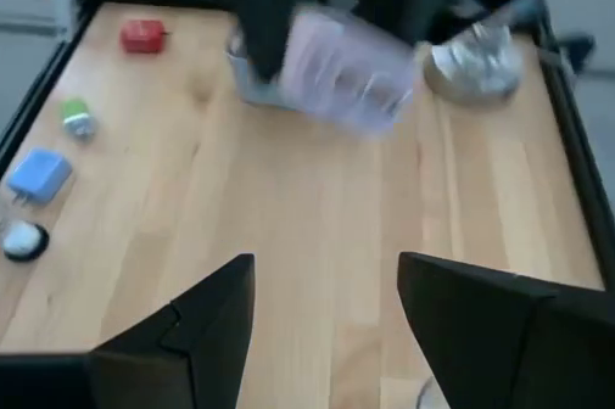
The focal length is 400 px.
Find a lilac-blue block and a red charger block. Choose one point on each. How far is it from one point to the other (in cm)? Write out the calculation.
Lilac-blue block: pixel (43, 171), depth ≈ 46.2 cm
Red charger block: pixel (143, 33), depth ≈ 59.3 cm
Difference across the image ≈ 22.9 cm
Depth difference = 59.3 − 46.2 = 13.1 cm
Distance = √(difference across the image² + depth difference²) = √(22.9² + 13.1²) = 26.4 cm
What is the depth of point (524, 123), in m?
0.539
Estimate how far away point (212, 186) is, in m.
0.485
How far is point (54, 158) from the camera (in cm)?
47.1
